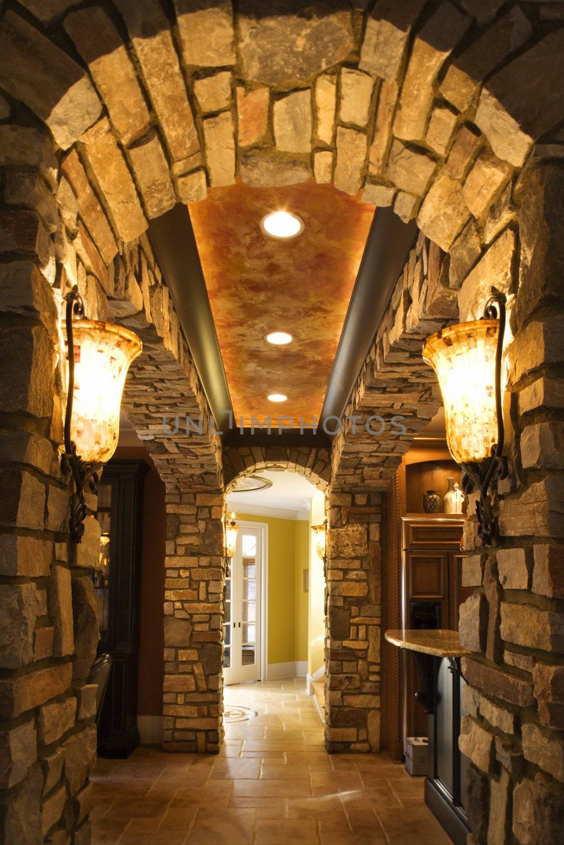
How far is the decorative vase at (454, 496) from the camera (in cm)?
588.3
